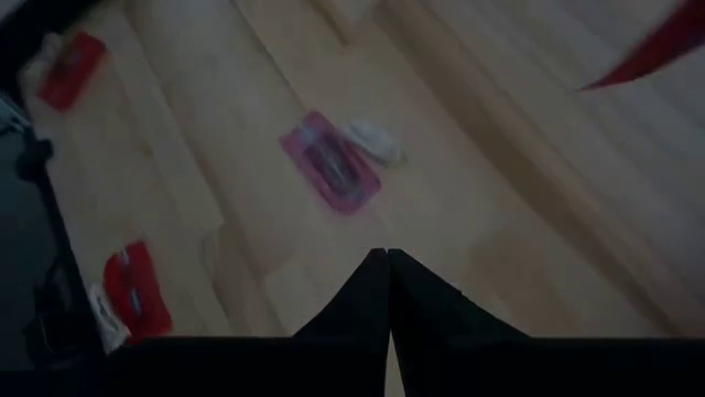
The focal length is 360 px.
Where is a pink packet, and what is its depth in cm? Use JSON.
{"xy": [344, 180], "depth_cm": 35.3}
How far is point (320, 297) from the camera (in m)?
0.339
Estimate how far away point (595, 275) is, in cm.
28.3
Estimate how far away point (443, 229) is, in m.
0.321
